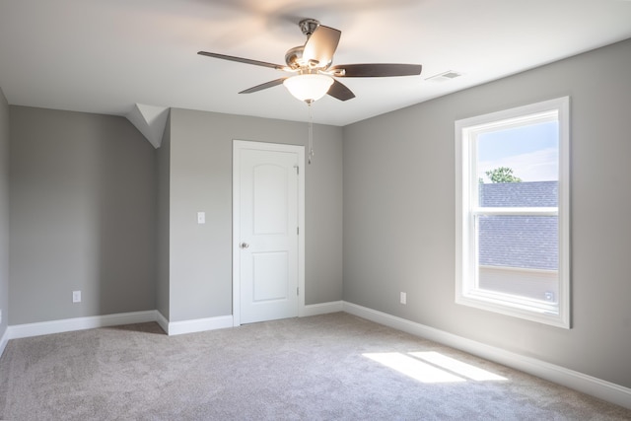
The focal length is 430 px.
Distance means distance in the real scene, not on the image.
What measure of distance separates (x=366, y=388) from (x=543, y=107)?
2.44m

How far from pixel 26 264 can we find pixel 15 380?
5.11 feet

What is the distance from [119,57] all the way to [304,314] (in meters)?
3.42

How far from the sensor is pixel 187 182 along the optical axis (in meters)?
4.56

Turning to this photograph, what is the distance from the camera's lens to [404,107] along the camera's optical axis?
4.50 m

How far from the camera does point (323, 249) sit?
5418 mm

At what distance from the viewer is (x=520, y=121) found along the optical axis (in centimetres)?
347

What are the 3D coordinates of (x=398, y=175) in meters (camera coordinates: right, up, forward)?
(0.89, 0.38, 4.61)

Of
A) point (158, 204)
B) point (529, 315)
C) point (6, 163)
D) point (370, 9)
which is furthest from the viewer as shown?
point (158, 204)

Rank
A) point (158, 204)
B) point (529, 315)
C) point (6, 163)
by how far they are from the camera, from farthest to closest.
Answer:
point (158, 204), point (6, 163), point (529, 315)

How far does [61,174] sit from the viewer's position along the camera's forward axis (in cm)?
461

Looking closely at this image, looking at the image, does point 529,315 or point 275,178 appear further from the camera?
point 275,178

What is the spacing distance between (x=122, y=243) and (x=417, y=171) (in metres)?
3.36

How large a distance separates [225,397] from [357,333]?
185 cm

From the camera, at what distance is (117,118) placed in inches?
193

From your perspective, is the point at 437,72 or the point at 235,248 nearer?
the point at 437,72

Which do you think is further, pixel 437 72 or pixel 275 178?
pixel 275 178

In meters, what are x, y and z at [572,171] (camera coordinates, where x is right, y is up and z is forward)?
(1.81, 0.28, 3.05)

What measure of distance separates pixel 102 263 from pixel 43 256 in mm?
559

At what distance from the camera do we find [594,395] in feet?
9.59

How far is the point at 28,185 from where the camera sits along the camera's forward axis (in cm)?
445

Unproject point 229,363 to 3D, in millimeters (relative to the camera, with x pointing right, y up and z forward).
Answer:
(-719, -1274, 3605)

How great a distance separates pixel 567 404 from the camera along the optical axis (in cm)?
282
